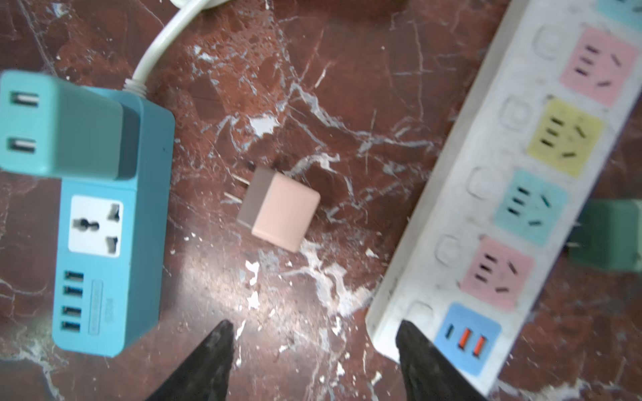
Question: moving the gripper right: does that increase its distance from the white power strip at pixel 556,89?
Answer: Nope

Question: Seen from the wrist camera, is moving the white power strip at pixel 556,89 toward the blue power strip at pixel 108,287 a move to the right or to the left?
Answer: left

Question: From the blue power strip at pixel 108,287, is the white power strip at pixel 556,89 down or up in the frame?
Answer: up

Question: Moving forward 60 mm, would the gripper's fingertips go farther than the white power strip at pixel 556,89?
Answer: Nope

